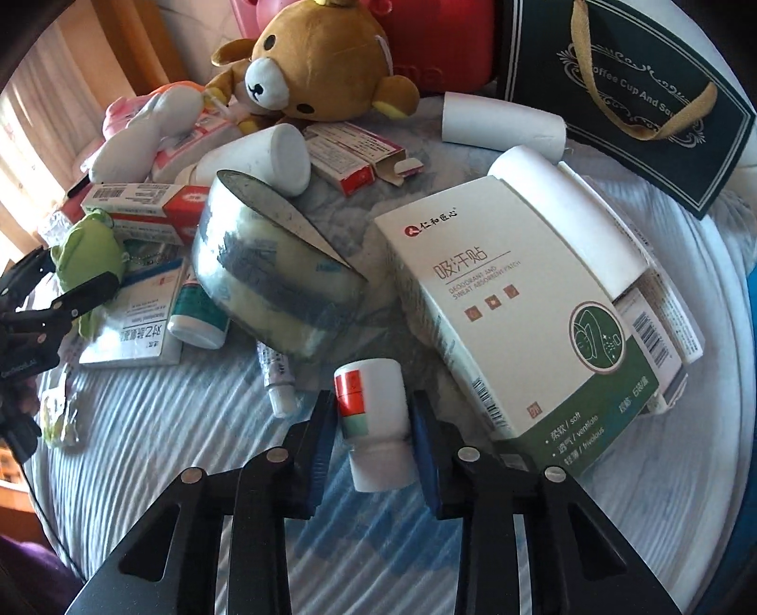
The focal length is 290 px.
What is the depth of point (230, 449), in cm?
12.6
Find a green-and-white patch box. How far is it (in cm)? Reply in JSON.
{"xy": [525, 321], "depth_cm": 10.0}
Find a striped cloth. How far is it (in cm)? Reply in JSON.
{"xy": [164, 450], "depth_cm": 12.9}
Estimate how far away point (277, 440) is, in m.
0.126
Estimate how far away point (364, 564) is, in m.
0.098
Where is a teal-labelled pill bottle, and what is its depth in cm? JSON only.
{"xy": [198, 317], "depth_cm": 12.7}
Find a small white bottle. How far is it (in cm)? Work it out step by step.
Pixel: (373, 426)
Edge pixels: (342, 431), (409, 420)
Size in the image = sqrt((409 - 342)^2 + (431 - 420)^2) = 68 px
True size ≈ 2.5 cm
Depth = focal length * true size / size in the image = 290 * 2.5 / 68 = 10.7 cm
